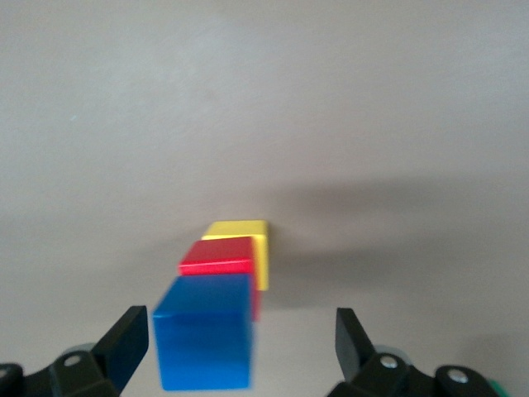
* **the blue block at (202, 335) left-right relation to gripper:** Left
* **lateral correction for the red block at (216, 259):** Left
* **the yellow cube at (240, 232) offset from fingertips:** Left 0in, then up 1in, then forward 4in
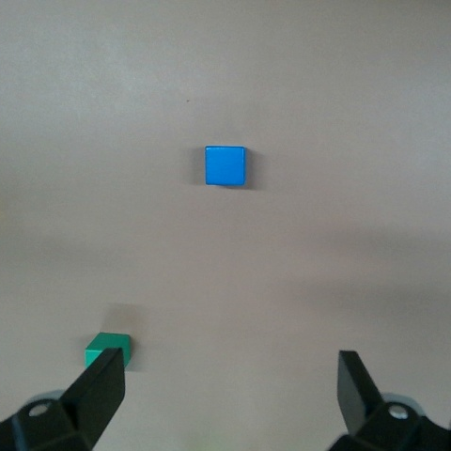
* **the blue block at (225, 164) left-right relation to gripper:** Left
